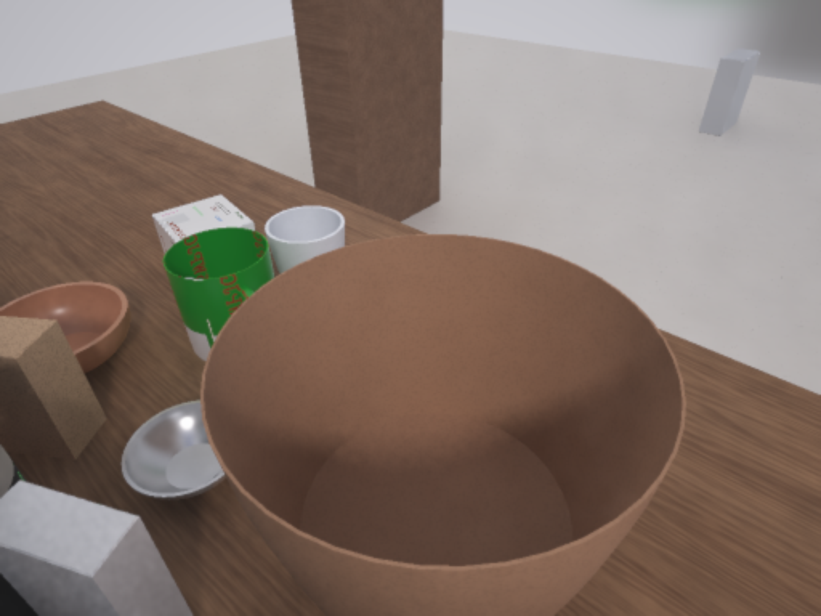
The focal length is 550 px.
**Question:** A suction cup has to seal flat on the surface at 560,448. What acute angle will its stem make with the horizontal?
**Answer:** about 13 deg

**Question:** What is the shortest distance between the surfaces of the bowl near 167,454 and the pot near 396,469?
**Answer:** about 4 centimeters

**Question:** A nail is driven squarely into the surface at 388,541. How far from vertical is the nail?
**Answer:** about 0 deg

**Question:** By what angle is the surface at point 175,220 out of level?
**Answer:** about 0 deg

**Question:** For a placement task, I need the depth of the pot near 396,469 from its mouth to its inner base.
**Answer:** about 14 centimeters

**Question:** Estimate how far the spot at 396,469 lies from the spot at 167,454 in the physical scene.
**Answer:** about 16 centimeters

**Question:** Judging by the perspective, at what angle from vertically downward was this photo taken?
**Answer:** about 53 deg

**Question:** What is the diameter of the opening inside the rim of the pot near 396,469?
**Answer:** about 22 centimeters

